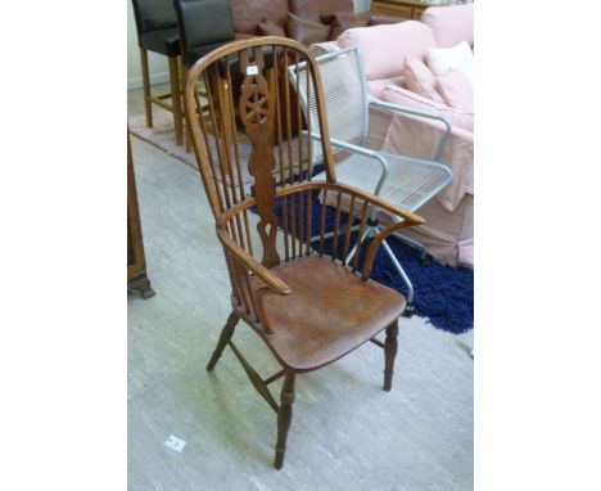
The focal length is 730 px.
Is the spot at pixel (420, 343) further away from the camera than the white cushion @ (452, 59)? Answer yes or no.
no
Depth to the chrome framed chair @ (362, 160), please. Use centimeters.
Maybe 283.9 cm.
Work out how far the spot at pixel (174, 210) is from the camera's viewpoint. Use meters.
The camera is 3.149 m from the spot at pixel (174, 210).
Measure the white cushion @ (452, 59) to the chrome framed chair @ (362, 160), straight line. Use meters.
Around 0.770 m.
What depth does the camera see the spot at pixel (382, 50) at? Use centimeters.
I'd estimate 323.0 cm.
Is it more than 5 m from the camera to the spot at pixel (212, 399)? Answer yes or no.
no
